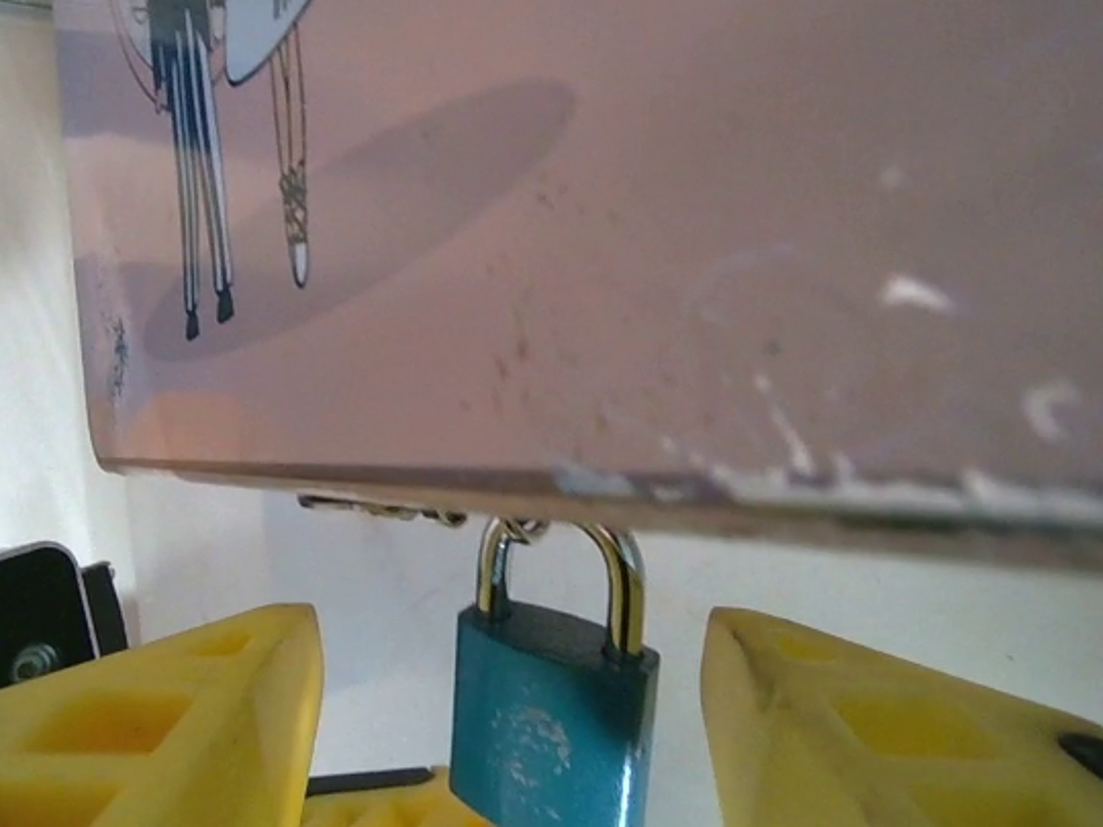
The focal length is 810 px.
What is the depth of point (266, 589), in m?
0.356
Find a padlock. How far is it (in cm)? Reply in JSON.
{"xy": [552, 685], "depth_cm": 8.8}
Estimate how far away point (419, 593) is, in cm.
23.6
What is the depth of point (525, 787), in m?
0.091
